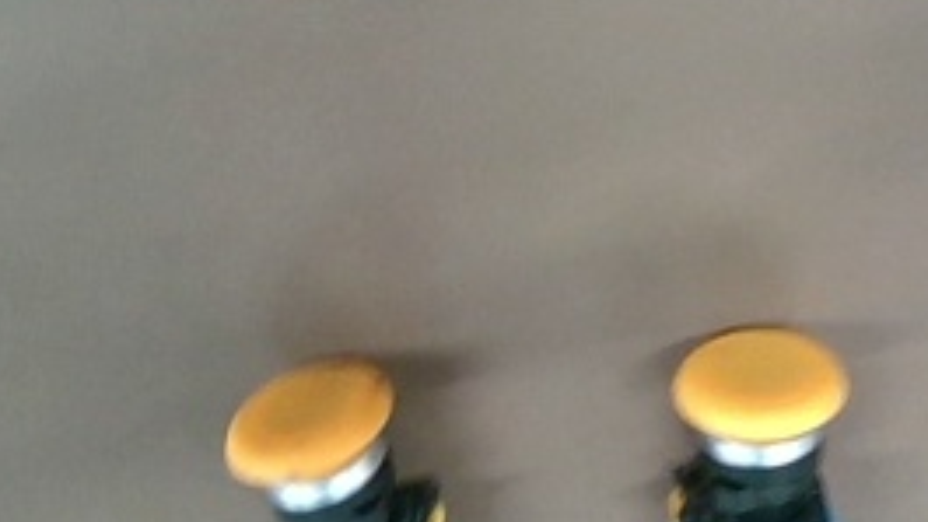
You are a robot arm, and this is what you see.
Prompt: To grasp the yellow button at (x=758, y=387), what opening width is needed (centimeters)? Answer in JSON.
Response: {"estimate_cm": 3.9}

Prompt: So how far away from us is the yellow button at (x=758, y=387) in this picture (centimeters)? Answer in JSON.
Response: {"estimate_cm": 31.0}

